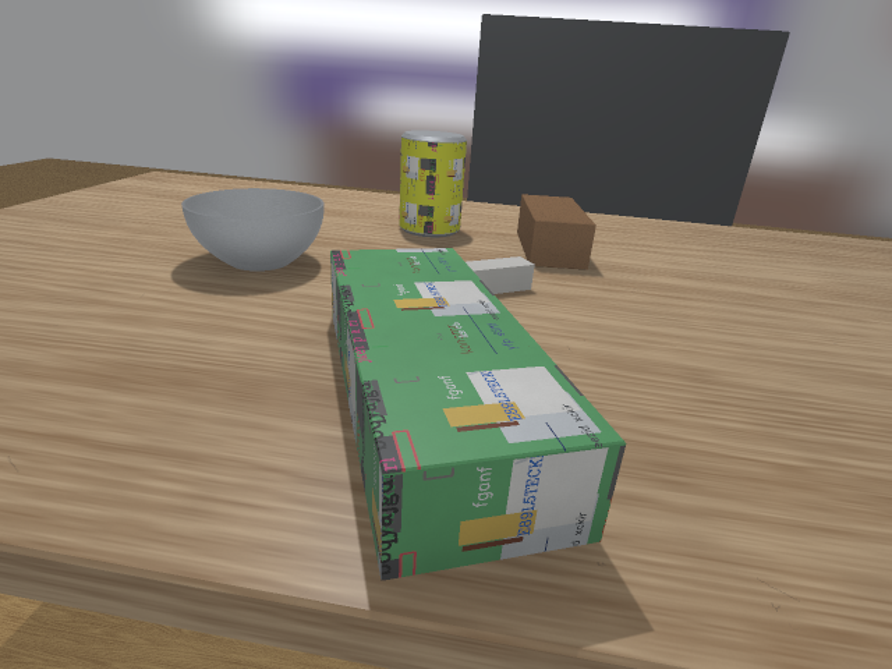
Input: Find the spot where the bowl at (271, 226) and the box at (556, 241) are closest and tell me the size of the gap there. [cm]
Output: 20.4 centimetres.
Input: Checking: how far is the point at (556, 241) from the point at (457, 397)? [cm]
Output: 35.4 centimetres.
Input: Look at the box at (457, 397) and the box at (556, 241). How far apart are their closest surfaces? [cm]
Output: 15.1 centimetres.
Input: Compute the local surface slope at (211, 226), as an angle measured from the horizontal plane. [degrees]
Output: 83°.
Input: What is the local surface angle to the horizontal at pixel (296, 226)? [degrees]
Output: 82°.
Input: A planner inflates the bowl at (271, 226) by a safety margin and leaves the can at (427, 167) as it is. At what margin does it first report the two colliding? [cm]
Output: 12.0 centimetres.
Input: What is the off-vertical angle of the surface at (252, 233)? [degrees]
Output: 10°.
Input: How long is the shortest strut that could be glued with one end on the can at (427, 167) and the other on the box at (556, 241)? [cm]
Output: 7.1 centimetres.
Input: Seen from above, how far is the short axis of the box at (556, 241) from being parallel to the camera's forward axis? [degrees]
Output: 89°.
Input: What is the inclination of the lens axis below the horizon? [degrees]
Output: 26°.
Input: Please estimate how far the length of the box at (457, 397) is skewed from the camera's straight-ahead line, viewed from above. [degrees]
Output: 17°.
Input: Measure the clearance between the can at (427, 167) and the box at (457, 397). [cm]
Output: 20.7 centimetres.
